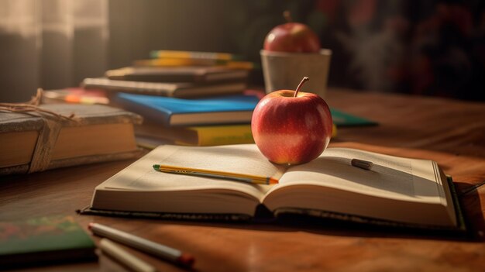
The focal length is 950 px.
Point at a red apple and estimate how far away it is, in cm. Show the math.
Pixel: (291, 125)
Edges: (252, 131), (331, 121)
Size in pixels = √((331 - 252)² + (131 - 121)²) = 80 px
Actual size ≈ 7.6 cm
Depth = focal length × actual size / size in pixels = 950 × 7.6 / 80 = 90.2 cm
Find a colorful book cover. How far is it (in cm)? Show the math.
Pixel: (191, 108)
Edges: (117, 101), (252, 111)
Size in pixels = √((252 - 117)² + (111 - 101)²) = 135 px
Actual size ≈ 15.8 cm
Depth = focal length × actual size / size in pixels = 950 × 15.8 / 135 = 111.2 cm
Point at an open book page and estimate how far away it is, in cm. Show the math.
Pixel: (366, 188)
Edges: (271, 188), (448, 197)
Size in pixels = √((448 - 271)² + (197 - 188)²) = 177 px
Actual size ≈ 14.9 cm
Depth = focal length × actual size / size in pixels = 950 × 14.9 / 177 = 80.0 cm
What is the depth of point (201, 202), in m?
0.811
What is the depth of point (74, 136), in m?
0.989
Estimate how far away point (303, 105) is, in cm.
90.0
